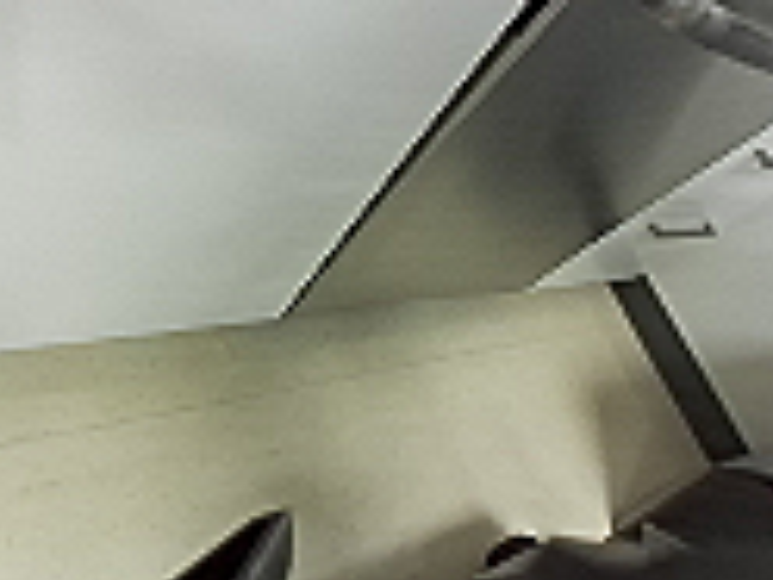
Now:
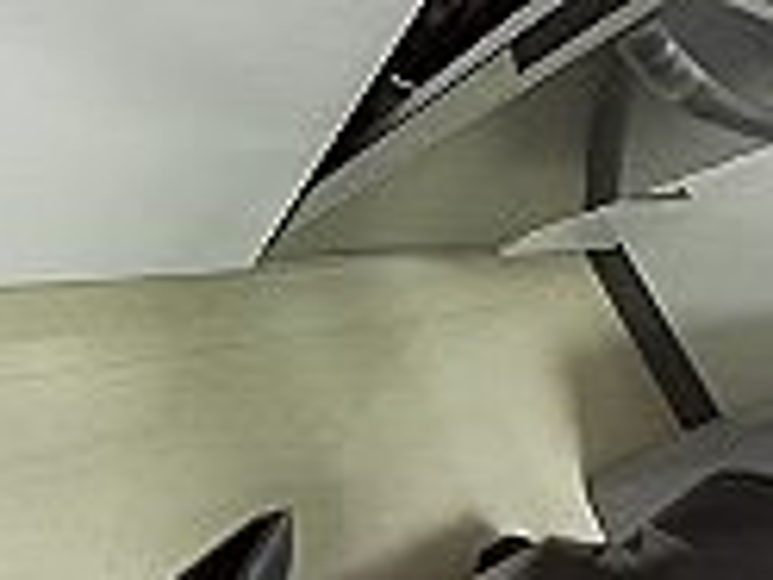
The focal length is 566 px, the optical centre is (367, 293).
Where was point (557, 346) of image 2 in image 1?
[581, 380]
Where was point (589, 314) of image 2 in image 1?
[613, 348]
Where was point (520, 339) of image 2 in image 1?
[544, 375]
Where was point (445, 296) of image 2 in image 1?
[469, 333]
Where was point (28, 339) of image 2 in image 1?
[64, 395]
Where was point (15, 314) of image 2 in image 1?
[51, 370]
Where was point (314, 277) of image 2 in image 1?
[340, 319]
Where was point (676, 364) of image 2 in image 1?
[701, 396]
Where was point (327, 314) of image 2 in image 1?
[353, 357]
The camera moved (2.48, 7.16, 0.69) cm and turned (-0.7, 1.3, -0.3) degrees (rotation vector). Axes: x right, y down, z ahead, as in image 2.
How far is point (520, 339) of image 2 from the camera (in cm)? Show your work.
In image 1: (544, 375)
Lens distortion: small
Corrected for the turn = (544, 375) rotated by (0.7, -1.3, 0.3) degrees = (529, 368)
Disparity in y = 368 - 339 = 29 px
Pixels from centre = 368 - 293 = 75 px
Depth = (focal length * move down - pixels from centre * move ahead) / disparity = (566 * 7.16 - 75 * 0.69) / 29 = (4052.56 - 51.75) / 29 = 4000.81 / 29 = 138.0 cm
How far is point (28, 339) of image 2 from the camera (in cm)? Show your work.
In image 1: (64, 395)
Lens distortion: small
Corrected for the turn = (64, 395) rotated by (0.7, -1.3, 0.3) degrees = (47, 387)
Disparity in y = 387 - 339 = 48 px
Pixels from centre = 387 - 293 = 94 px
Depth = (focal length * move down - pixels from centre * move ahead) / disparity = (566 * 7.16 - 94 * 0.69) / 48 = (4052.56 - 64.86) / 48 = 3987.7 / 48 = 83.1 cm
